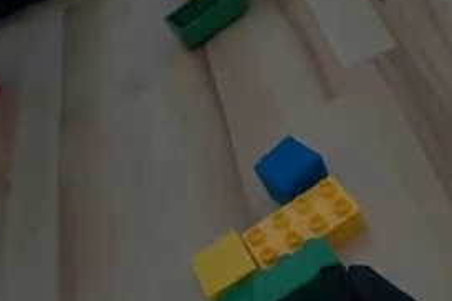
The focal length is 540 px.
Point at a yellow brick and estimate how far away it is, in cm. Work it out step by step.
Pixel: (320, 215)
Edge pixels: (257, 263), (352, 199)
Size in the image = sqrt((352 - 257)^2 + (263 - 199)^2) = 115 px
True size ≈ 6.3 cm
Depth = focal length * true size / size in the image = 540 * 6.3 / 115 = 29.6 cm
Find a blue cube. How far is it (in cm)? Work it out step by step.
Pixel: (290, 167)
Edge pixels: (263, 185), (313, 152)
Size in the image = sqrt((313 - 263)^2 + (185 - 152)^2) = 60 px
True size ≈ 3.5 cm
Depth = focal length * true size / size in the image = 540 * 3.5 / 60 = 31.5 cm
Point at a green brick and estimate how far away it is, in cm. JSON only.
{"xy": [206, 14], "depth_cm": 44.1}
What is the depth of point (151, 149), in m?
0.40
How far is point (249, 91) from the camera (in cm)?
40.5
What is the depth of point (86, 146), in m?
0.43
